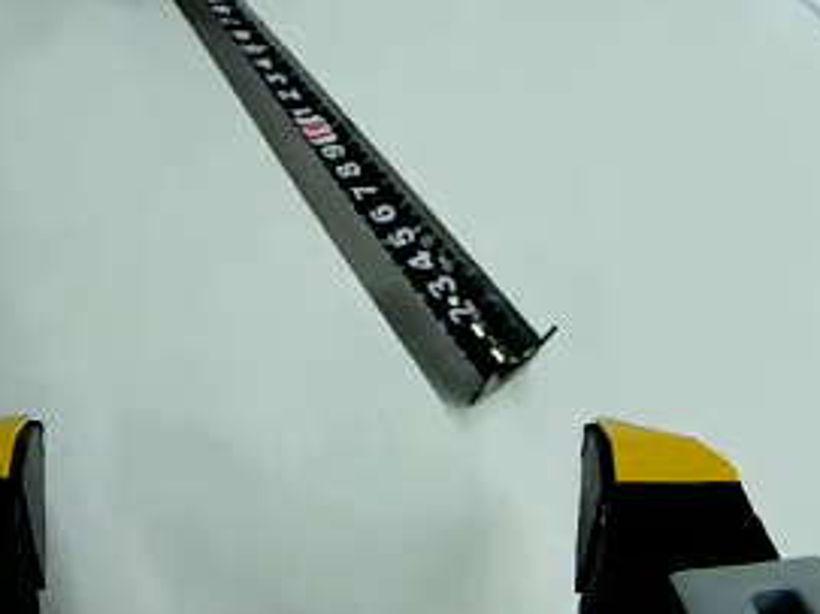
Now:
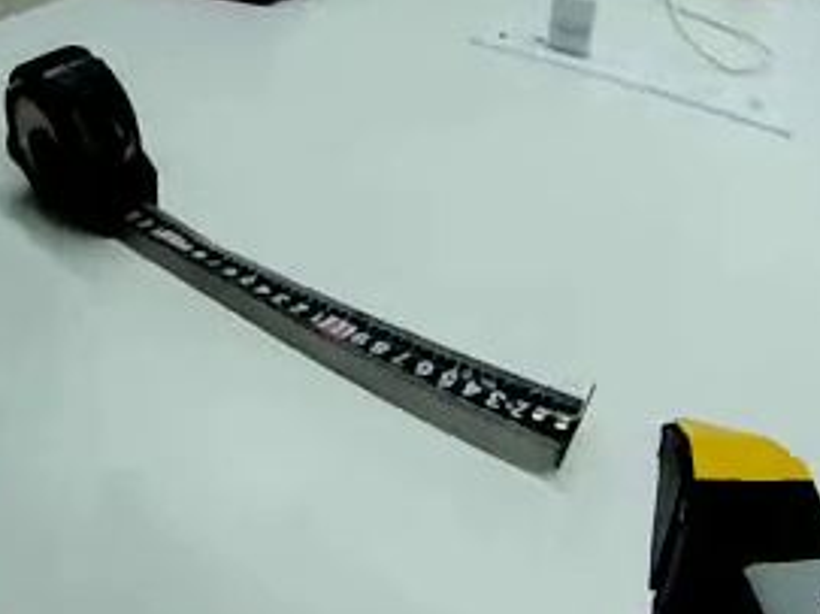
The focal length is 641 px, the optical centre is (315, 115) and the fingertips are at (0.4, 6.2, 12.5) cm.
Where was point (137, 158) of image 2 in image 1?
out of view
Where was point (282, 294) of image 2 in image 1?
[281, 74]
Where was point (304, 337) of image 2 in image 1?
[280, 129]
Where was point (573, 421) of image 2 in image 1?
[514, 359]
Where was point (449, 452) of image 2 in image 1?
[369, 329]
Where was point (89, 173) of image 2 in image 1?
out of view
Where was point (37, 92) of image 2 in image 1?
out of view
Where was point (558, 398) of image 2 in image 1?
[512, 321]
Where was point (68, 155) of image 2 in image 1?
out of view
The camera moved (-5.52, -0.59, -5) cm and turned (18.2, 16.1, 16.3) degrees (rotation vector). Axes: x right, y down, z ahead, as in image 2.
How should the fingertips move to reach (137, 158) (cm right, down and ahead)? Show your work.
In image 1: out of view, so can't triangulate
Estimated depth ≈ 32.1 cm
Right of the camera ≈ -9.1 cm
Down from the camera ≈ 2.2 cm
Offset = (right, down, depth) - fingertips = (-9.1, 2.2, 32.1) - (0.4, 6.2, 12.5) = (-9.5, -4.0, 19.6) cm
If I closed now, would that point be between the fingertips? no
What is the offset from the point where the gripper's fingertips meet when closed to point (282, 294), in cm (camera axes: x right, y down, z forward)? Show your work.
In image 1: (281, 74)
Lens distortion: small
With the camera's turn undone = (281, 74) rotated by (-18.2, -16.1, -16.3) degrees = (109, 324)
Disparity in x = 109 - 282 = -173 px
Pixels from centre = 109 - 315 = -206 px
Depth = (focal length * move right - pixels from centre * move ahead) / disparity = (641 * (-5.52) - (-206) * (-5)) / (-173) = (-3538.32 - 1030) / (-173) = -4568.32 / (-173) = 26.4 cm
Right of the camera ≈ -1.4 cm
Down from the camera ≈ 7.6 cm
Offset = (right, down, depth) - fingertips = (-1.4, 7.6, 26.4) - (0.4, 6.2, 12.5) = (-1.8, 1.4, 13.9) cm
If I closed now, would that point be between the fingertips? no
